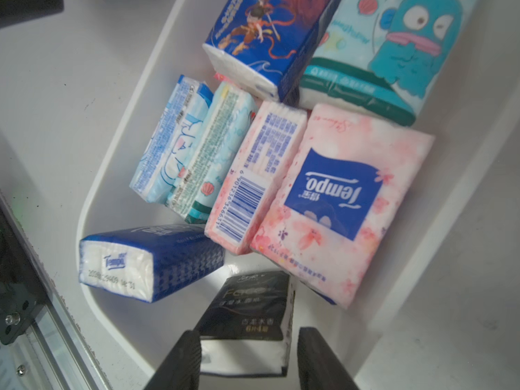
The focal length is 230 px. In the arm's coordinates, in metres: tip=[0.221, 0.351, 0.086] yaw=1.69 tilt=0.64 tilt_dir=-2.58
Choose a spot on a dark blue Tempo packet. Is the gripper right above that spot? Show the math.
Dark blue Tempo packet: at (151, 265)
Spot straight below the gripper: (238, 336)
Offset right in the image: about -0.038 m
Offset up in the image: about 0.026 m
Image right, in the arm's axes = (cos(yaw), sin(yaw)) = (cos(1.69), sin(1.69)) = (-0.119, 0.993)
Image up, in the arm's axes = (-sin(yaw), cos(yaw)) = (-0.993, -0.119)
Move = offset right * image right + offset up * image up = -0.038 * (-0.119, 0.993) + 0.026 * (-0.993, -0.119) = (-0.021, -0.041) m
Goal = tip + move = (0.221, 0.351) + (-0.021, -0.041) = (0.200, 0.310) m
Distance to move = sqrt((-0.021)^2 + (-0.041)^2) = 0.046 m
Lined up (within 0.02 m)? 0.046 >= 0.02, so no
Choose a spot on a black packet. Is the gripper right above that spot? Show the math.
Black packet: at (248, 300)
Spot straight below the gripper: (238, 336)
Offset right in the image: about -0.002 m
Offset up in the image: about 0.005 m
Image right, in the arm's axes = (cos(yaw), sin(yaw)) = (cos(1.69), sin(1.69)) = (-0.119, 0.993)
Image up, in the arm's axes = (-sin(yaw), cos(yaw)) = (-0.993, -0.119)
Move = offset right * image right + offset up * image up = -0.002 * (-0.119, 0.993) + 0.005 * (-0.993, -0.119) = (-0.005, -0.003) m
Goal = tip + move = (0.221, 0.351) + (-0.005, -0.003) = (0.216, 0.348) m
Distance to move = sqrt((-0.005)^2 + (-0.003)^2) = 0.006 m
Lined up (within 0.02 m)? 0.006 < 0.02, so yes
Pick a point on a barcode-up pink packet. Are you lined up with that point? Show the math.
Barcode-up pink packet: at (255, 182)
Spot straight below the gripper: (238, 336)
Offset right in the image: about 0.005 m
Offset up in the image: about 0.062 m
Image right, in the arm's axes = (cos(yaw), sin(yaw)) = (cos(1.69), sin(1.69)) = (-0.119, 0.993)
Image up, in the arm's axes = (-sin(yaw), cos(yaw)) = (-0.993, -0.119)
Move = offset right * image right + offset up * image up = 0.005 * (-0.119, 0.993) + 0.062 * (-0.993, -0.119) = (-0.062, -0.002) m
Goal = tip + move = (0.221, 0.351) + (-0.062, -0.002) = (0.159, 0.349) m
Distance to move = sqrt((-0.062)^2 + (-0.002)^2) = 0.062 m
Lined up (within 0.02 m)? 0.062 >= 0.02, so no
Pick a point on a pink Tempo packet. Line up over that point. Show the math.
Pink Tempo packet: at (338, 203)
Spot straight below the gripper: (238, 336)
Offset right in the image: about 0.040 m
Offset up in the image: about 0.051 m
Image right, in the arm's axes = (cos(yaw), sin(yaw)) = (cos(1.69), sin(1.69)) = (-0.119, 0.993)
Image up, in the arm's axes = (-sin(yaw), cos(yaw)) = (-0.993, -0.119)
Move = offset right * image right + offset up * image up = 0.040 * (-0.119, 0.993) + 0.051 * (-0.993, -0.119) = (-0.055, 0.034) m
Goal = tip + move = (0.221, 0.351) + (-0.055, 0.034) = (0.166, 0.385) m
Distance to move = sqrt((-0.055)^2 + 0.034^2) = 0.065 m
Lined up already (within 0.02 m)? 0.065 >= 0.02, so no
